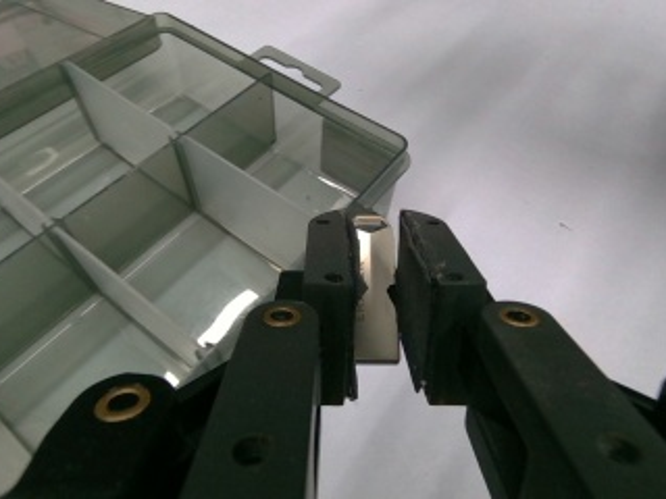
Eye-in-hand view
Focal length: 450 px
Can you tell me which is farther away, the spot at pixel (84, 32) or the spot at pixel (354, 456)?
a. the spot at pixel (354, 456) b. the spot at pixel (84, 32)

b

From the camera, how far is the spot at pixel (277, 258)?
a. 17.1 centimetres b. 27.9 centimetres

a

I want the one farther from the camera, the spot at pixel (142, 304) or the spot at pixel (157, 59).
a. the spot at pixel (142, 304) b. the spot at pixel (157, 59)

b

depth of the spot at pixel (467, 458)
a. 57.7 centimetres b. 14.3 centimetres c. 28.7 centimetres

b

Tell me the distance between the camera and the spot at pixel (192, 152).
a. 15.6 centimetres b. 7.9 centimetres

a

Let me check the distance from the spot at pixel (142, 304) to the spot at pixel (277, 258).
a. 25.3 centimetres b. 5.7 centimetres c. 12.0 centimetres

b

